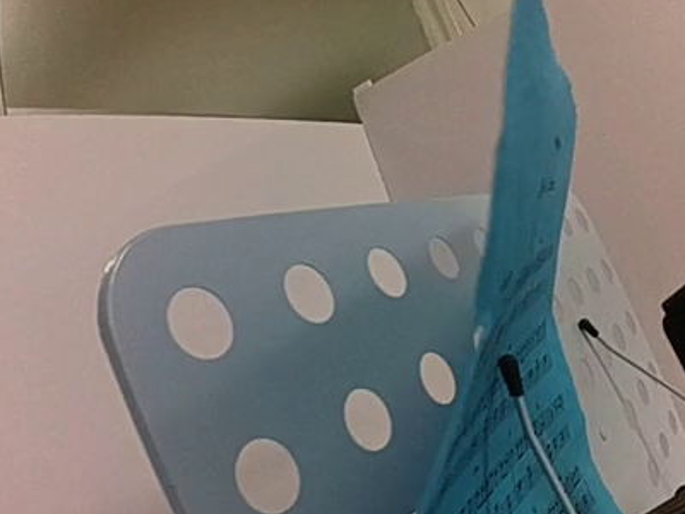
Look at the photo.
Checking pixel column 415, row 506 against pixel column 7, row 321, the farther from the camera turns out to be pixel column 7, row 321.
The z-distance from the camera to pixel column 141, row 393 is 0.140 meters.
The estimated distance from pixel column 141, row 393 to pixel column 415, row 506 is 0.101 meters.
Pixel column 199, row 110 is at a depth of 0.672 meters.
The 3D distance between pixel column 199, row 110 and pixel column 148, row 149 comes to 0.150 meters.
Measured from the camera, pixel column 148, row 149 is 0.541 meters away.
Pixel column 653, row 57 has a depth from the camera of 0.588 meters.
